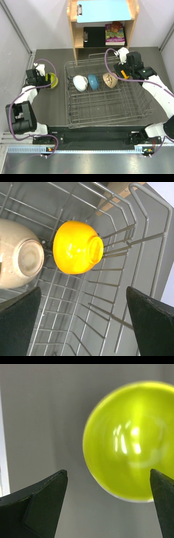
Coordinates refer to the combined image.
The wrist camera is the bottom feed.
Input: To get my fingers lined up with the lime green bowl @ (145, 440), which way and how far do I move sideways in centimetres? Answer in JSON. Count right as positive.
Output: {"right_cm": 4.4}
Input: Along the line the hand is pointing, how far ahead of the fingertips does the lime green bowl @ (145, 440) lie in centimetres? Answer in JSON.
Output: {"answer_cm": 4.5}
